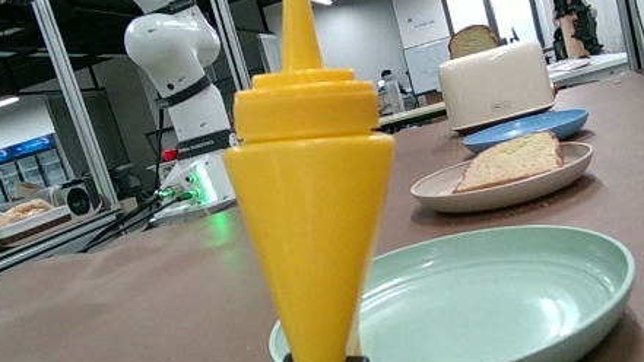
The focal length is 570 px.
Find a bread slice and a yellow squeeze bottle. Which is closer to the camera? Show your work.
Bread slice: at (533, 153), depth ~ 61.7 cm
Yellow squeeze bottle: at (310, 167), depth ~ 12.6 cm
Depths: 12.6 < 61.7
Closer to the camera: yellow squeeze bottle
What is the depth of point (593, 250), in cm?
32.4
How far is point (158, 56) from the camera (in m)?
1.05
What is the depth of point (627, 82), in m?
1.37
